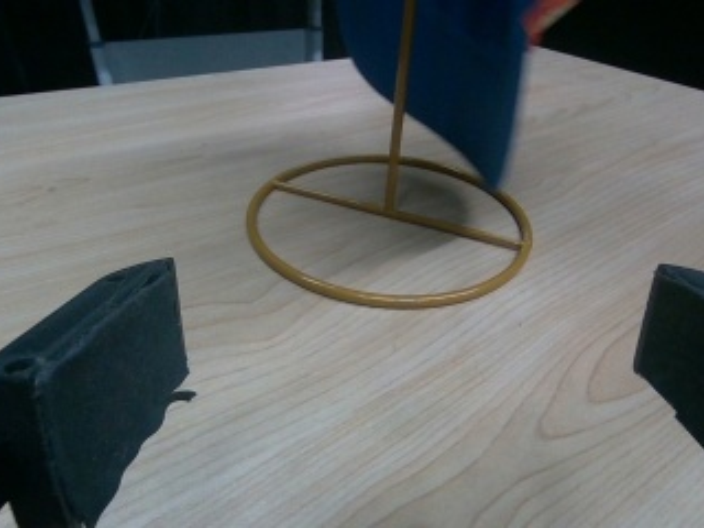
I want the one farther from the camera, the surface at (179, 416) or the surface at (702, 328). Return JSON. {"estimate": "surface at (179, 416)"}
Measure the surface at (702, 328) to the surface at (575, 137), straight line. Give it in millimetres. Return JSON. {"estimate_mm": 377}
Which sits closer to the camera, the surface at (388, 467) or the surface at (282, 245), in this frame? Return JSON. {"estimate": "surface at (388, 467)"}
How far from the camera would you say the surface at (575, 137) is? Give it in millimetres. Return JSON. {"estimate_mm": 402}
distance the surface at (388, 467) and the surface at (599, 216)
Give it in millimetres. Return JSON. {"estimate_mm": 218}
